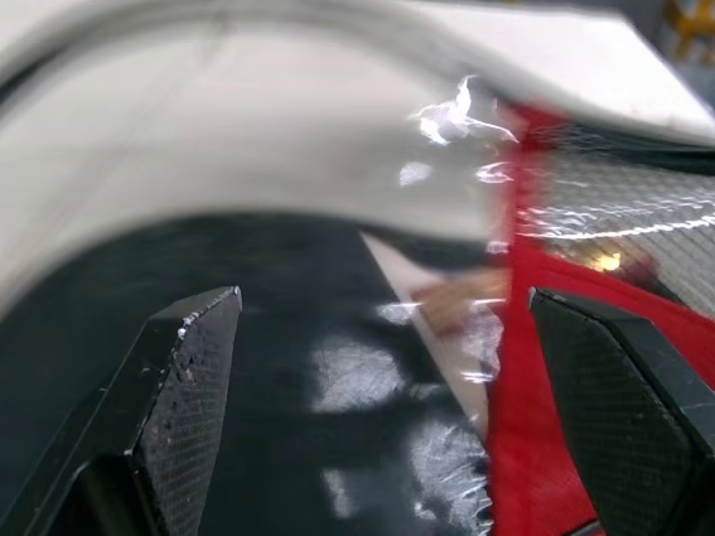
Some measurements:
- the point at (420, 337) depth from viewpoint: 180 mm
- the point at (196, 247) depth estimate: 197 mm
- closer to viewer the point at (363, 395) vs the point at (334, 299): The point at (363, 395)
